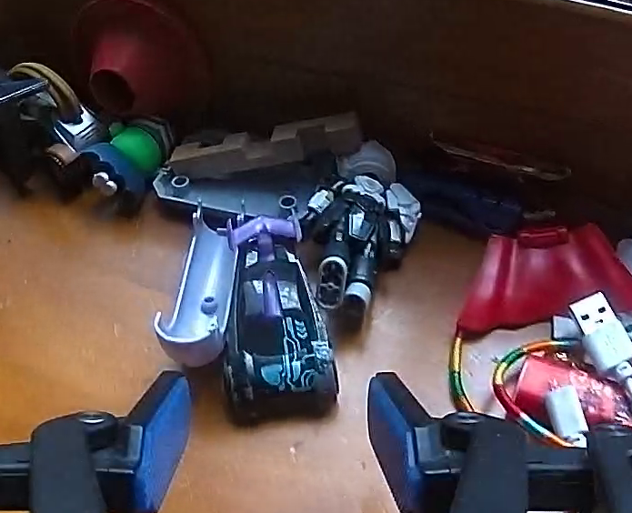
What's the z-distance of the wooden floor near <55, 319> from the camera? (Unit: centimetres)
23.5 cm
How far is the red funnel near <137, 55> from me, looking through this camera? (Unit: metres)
0.257 m
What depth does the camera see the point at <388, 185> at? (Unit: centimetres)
24.9 cm
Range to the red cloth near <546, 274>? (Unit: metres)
0.223 m
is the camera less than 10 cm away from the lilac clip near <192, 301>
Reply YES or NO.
NO
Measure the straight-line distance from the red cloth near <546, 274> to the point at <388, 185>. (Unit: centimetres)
6.7 cm
